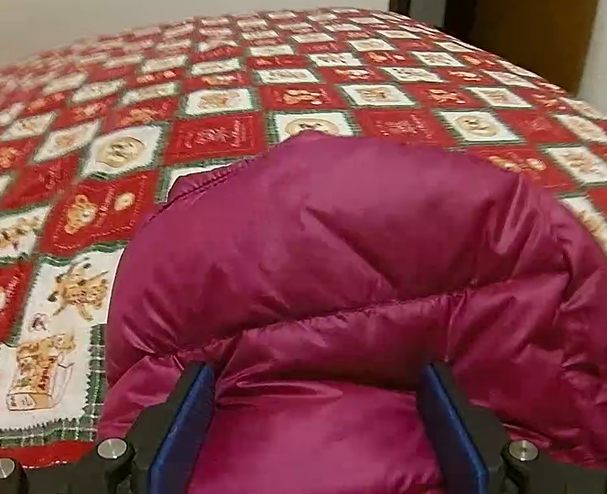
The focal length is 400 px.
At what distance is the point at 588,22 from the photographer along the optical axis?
1493 mm

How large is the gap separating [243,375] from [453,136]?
1.231ft

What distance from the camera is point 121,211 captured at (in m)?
0.305

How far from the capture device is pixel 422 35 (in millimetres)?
820

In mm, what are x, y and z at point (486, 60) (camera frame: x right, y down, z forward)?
(362, -377, 689)

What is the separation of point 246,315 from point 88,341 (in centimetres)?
14.0

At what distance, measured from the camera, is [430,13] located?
339.0cm

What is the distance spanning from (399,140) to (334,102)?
0.116 meters

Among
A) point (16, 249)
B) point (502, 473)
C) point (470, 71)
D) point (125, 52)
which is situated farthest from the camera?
point (125, 52)

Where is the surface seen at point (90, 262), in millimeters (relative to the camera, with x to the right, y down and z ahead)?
(-152, 10, 260)

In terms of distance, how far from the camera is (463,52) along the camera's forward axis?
28.31 inches

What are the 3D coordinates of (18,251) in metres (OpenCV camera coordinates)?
(-0.236, 0.001, 0.273)

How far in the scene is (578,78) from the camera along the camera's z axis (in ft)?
5.659

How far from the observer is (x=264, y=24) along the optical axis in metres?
0.883

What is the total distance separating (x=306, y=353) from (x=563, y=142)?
1.546ft

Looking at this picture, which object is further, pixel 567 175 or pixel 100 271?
pixel 567 175

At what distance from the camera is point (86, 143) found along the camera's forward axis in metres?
0.409

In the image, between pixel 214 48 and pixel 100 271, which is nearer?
pixel 100 271

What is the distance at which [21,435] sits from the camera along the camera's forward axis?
0.159 m

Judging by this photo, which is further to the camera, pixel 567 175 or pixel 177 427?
pixel 567 175

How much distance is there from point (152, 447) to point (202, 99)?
470 mm

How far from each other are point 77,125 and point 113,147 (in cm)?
12.9

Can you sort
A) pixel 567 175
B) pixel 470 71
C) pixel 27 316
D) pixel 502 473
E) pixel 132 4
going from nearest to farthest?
pixel 502 473 → pixel 27 316 → pixel 567 175 → pixel 470 71 → pixel 132 4
